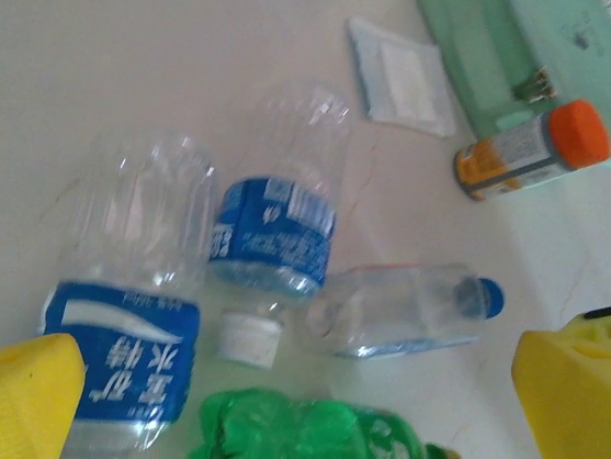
Prompt: If the photo were a map with north at the top, would the blue-label bottle near (136, 306) be south of the green bottle near (300, 427)?
Response: no

Prompt: In a re-render with exponential distance fog, which would show stronger contrast, the white packet near (404, 80) or the blue-label bottle near (136, 306)?
Response: the blue-label bottle

Prompt: Scanning the photo from top to bottom, do you reach the white packet near (404, 80) after the green bottle near (300, 427)?
Response: no

Prompt: In an image editor, if I drag the white packet near (404, 80) horizontally until it overlaps the gripper, which direction, right or left, do I drag?
Response: left

Prompt: For a grab at the centre of this view, which way would the grab be too far relative to the blue-label bottle near (136, 306), left or right?
Response: right

Prompt: For someone opposite the camera, to bring the white packet near (404, 80) closer to the blue-label bottle near (136, 306), should I say move it to your right or left?
Response: right

